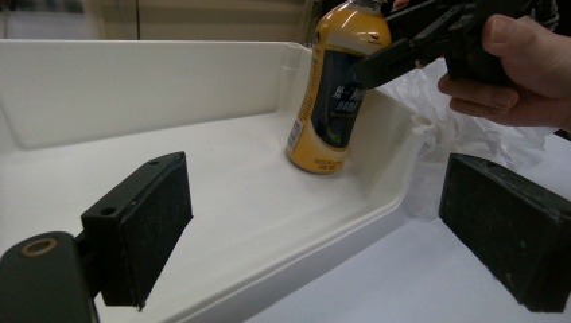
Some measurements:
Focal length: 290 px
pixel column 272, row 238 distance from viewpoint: 21.2 cm
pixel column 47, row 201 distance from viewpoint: 19.5 cm
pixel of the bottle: column 333, row 101
